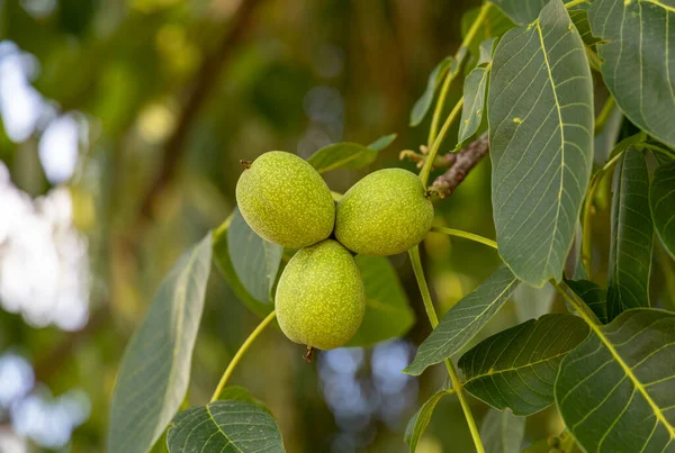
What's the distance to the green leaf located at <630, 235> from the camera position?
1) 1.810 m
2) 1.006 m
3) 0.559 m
3) 0.559 m

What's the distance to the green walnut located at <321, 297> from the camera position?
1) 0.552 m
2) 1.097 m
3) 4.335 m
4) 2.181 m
1) 0.552 m

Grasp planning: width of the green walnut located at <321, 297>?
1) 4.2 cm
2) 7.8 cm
1) 4.2 cm

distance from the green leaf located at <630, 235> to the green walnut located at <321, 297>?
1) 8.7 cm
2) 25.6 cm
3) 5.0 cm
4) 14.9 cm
4) 14.9 cm

